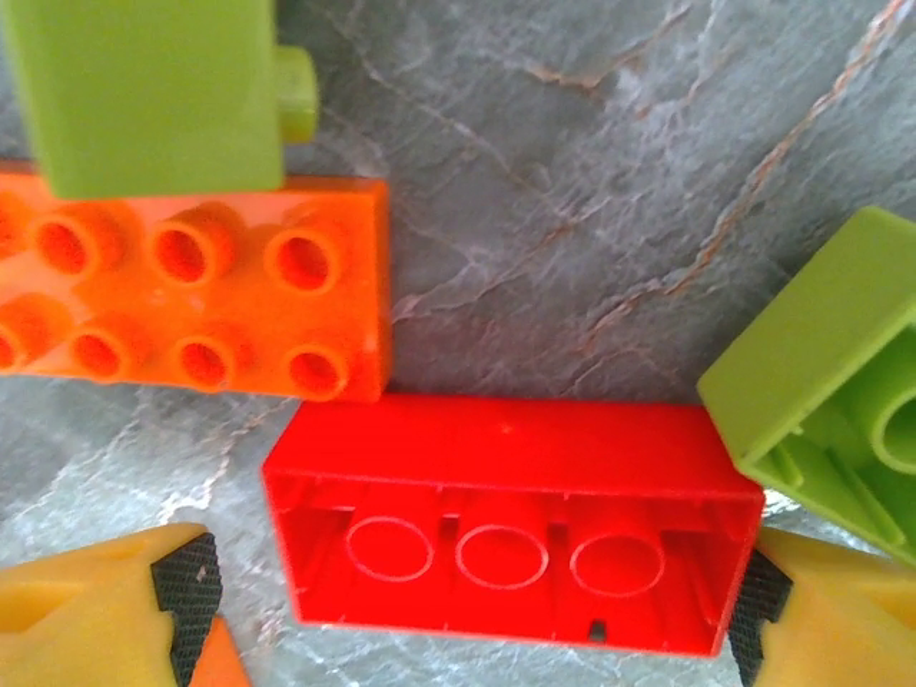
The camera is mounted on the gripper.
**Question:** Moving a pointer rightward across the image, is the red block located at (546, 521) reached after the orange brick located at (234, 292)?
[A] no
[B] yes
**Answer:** [B]

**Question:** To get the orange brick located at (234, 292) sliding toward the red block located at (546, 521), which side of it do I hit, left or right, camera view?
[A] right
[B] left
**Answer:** [B]

